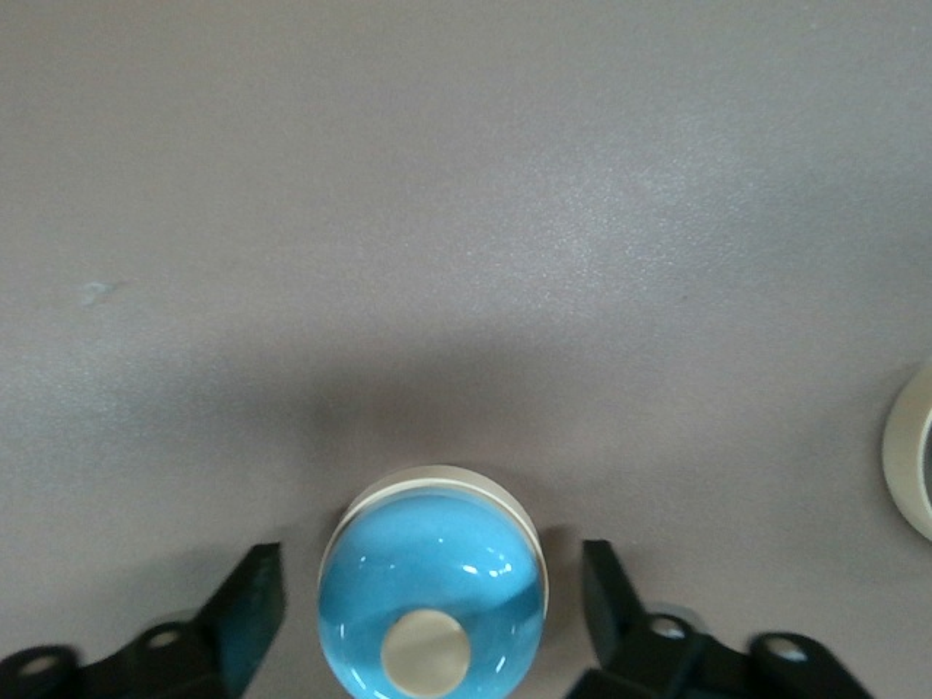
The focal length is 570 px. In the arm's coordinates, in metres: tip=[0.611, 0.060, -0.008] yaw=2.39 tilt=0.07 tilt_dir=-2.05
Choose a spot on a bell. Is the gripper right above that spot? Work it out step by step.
Bell: pixel (433, 583)
Spot straight below the gripper: (432, 556)
Error right in the image ≈ 0.004 m
Error up in the image ≈ 0.010 m, ignoring height (the point only appears below the landing spot because of the viewpoint)
Image right, in the arm's axes = (cos(yaw), sin(yaw)) = (cos(2.39), sin(2.39)) = (-0.731, 0.683)
Image up, in the arm's axes = (-sin(yaw), cos(yaw)) = (-0.683, -0.731)
Move = error right × image right + error up × image up = 0.004 × (-0.731, 0.683) + 0.010 × (-0.683, -0.731) = (-0.010, -0.005) m
New position = tip + move = (0.611, 0.060) + (-0.010, -0.005) = (0.601, 0.055) m
Length of the move = √((-0.010)² + (-0.005)²) = 0.011 m
Lined up (within 0.02 m)? 0.011 < 0.02, so yes
